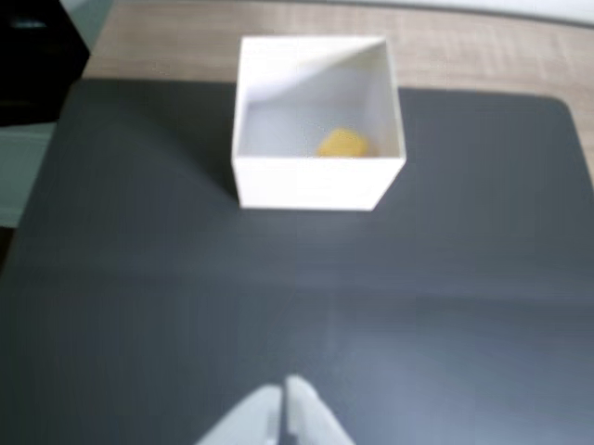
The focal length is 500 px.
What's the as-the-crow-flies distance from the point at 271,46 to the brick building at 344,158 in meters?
This image doesn't seem to have a brick building in it.
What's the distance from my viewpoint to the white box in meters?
about 0.507 m
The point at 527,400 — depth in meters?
about 0.488 m
